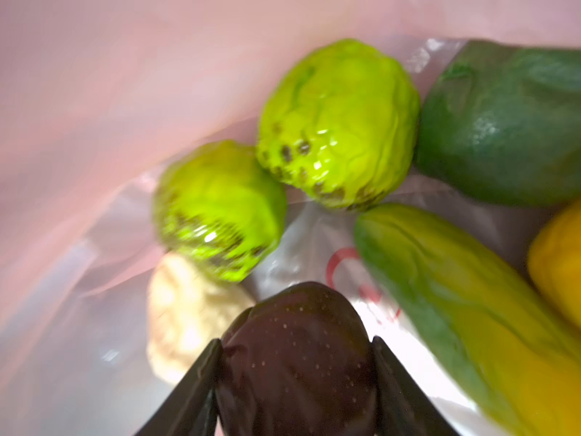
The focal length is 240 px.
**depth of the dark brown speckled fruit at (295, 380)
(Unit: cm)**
7.3 cm

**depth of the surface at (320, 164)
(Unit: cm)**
9.7 cm

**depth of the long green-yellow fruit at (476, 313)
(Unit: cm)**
9.1 cm

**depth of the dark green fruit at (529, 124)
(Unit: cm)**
7.8 cm

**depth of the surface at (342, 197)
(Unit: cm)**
10.5 cm

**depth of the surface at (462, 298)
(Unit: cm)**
9.2 cm

